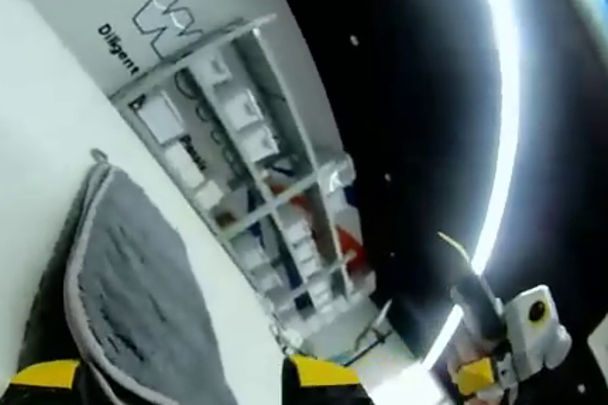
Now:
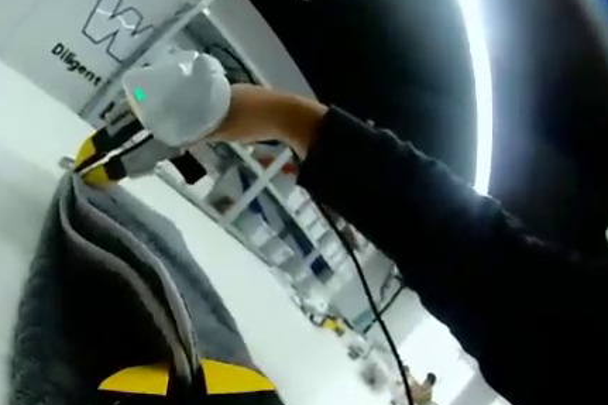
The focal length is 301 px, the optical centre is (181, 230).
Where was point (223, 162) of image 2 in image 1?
[235, 180]
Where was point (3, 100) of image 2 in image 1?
[48, 76]
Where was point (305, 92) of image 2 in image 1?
[331, 131]
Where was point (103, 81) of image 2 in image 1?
[140, 72]
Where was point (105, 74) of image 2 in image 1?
[143, 65]
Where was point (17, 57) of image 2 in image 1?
[64, 27]
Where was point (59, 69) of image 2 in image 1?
[102, 50]
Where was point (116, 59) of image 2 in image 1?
[158, 55]
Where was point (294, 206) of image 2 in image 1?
[293, 239]
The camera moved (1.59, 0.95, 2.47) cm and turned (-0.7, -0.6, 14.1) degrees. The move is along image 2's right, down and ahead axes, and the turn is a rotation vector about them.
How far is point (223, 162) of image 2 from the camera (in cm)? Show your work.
Same point in image 1: (235, 180)
Lens distortion: small
With the camera's turn undone = (235, 180) rotated by (0.7, 0.6, -14.1) degrees = (224, 164)
Shift in y = 164 - 162 = 2 px, too small to triangulate
Depth by eye ≈ 303.6 cm
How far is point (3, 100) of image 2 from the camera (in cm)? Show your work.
Same point in image 1: (48, 76)
Lens distortion: too large to triangulate
Depth by eye ≈ 39.3 cm
